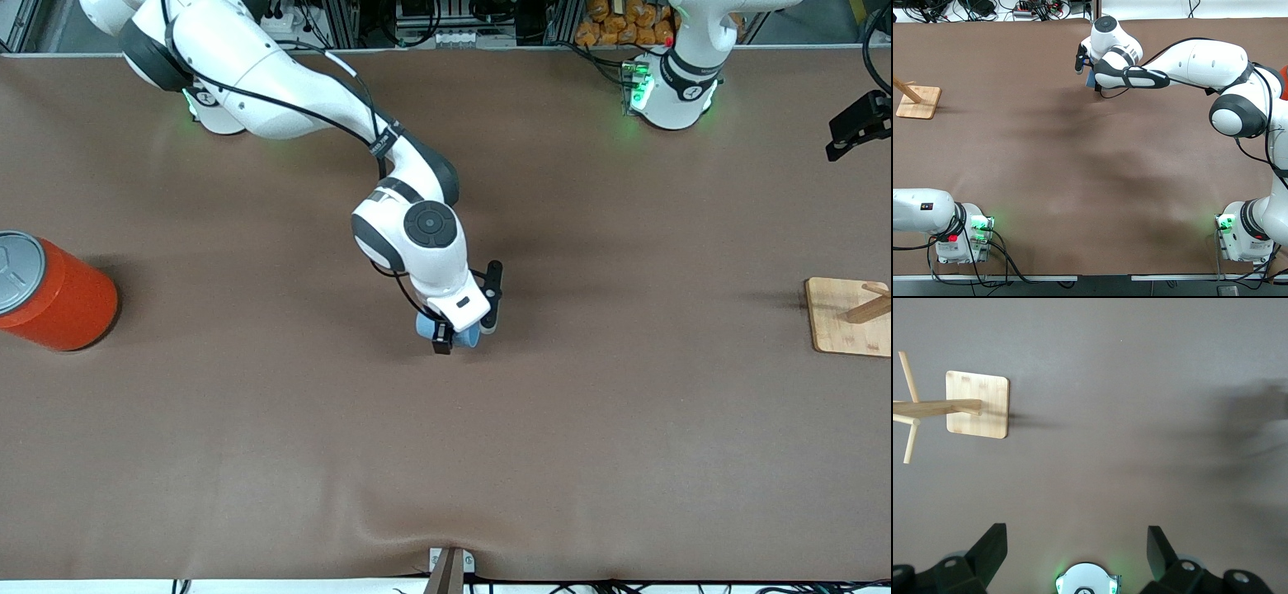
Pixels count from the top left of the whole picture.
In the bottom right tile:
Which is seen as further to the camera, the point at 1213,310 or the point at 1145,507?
the point at 1145,507

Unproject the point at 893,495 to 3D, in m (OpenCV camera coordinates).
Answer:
(-0.581, 0.138, 0.695)

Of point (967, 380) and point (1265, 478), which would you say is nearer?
point (967, 380)

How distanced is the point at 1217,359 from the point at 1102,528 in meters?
0.55

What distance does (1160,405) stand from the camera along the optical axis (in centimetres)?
61.5

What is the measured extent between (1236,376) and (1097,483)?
1.481 ft

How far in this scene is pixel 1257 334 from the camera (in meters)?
0.57

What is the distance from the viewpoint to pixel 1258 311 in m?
0.56

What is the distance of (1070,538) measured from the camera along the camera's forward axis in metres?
0.71

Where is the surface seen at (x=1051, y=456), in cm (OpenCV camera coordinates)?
(-11.2, 2.0, 65.4)

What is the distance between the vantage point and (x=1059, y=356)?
596mm

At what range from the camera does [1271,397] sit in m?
0.60

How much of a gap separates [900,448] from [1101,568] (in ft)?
2.21

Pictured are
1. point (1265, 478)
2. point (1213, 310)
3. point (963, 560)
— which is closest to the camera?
point (963, 560)

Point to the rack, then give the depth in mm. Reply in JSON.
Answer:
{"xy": [977, 404], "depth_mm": 596}

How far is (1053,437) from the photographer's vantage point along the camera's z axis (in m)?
0.64

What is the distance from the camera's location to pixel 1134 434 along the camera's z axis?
0.63m

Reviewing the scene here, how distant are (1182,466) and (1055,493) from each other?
14.24 inches
